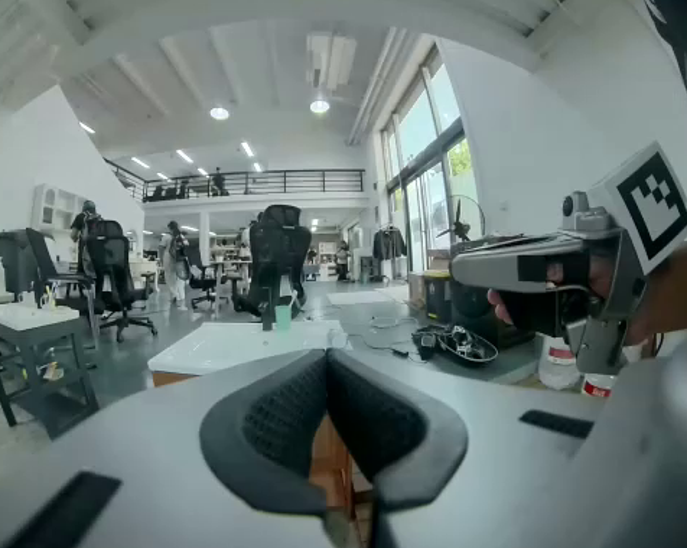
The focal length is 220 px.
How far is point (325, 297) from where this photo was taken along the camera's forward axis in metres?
4.304

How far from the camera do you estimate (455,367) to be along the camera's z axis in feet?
4.773

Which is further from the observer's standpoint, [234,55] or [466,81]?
[234,55]

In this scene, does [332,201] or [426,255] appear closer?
[426,255]

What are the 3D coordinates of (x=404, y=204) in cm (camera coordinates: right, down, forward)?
(159.0, -176.0, 530.6)

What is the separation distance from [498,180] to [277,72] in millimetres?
5900

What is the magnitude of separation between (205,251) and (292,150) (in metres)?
4.313

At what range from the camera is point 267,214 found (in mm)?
1488

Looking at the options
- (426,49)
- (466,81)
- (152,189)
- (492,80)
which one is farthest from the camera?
(152,189)

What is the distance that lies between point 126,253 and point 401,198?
18.265ft

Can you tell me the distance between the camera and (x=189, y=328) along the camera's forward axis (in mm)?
2289

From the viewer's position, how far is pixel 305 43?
3.309 metres

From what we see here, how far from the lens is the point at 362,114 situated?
17.256 feet

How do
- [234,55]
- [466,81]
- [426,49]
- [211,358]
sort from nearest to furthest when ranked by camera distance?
[211,358], [466,81], [426,49], [234,55]

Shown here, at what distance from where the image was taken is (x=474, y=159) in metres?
2.465

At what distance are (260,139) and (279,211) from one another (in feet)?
20.588

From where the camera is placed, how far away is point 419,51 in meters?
2.936

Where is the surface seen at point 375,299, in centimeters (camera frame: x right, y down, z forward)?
(59.6, 47.0, 402.7)

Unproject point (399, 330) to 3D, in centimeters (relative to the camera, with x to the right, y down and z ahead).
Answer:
(60.0, 62.3, 234.5)

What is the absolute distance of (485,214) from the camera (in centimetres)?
249.0

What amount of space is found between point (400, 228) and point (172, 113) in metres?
8.092

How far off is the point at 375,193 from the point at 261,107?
476.3 centimetres

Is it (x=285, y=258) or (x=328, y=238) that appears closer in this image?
(x=285, y=258)
